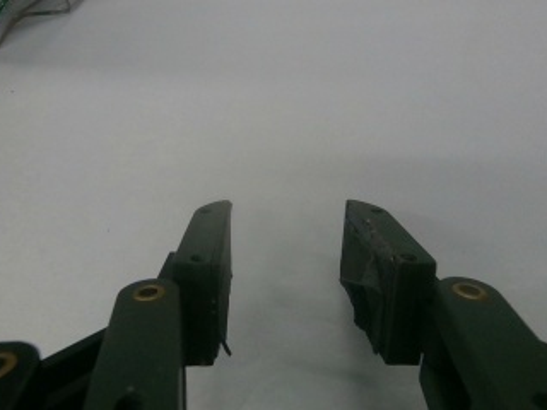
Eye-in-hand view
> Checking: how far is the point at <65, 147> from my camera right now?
about 18.4 cm
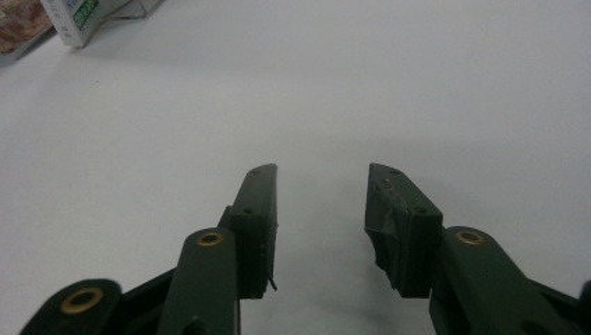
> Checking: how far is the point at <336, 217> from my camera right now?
about 12.7 cm
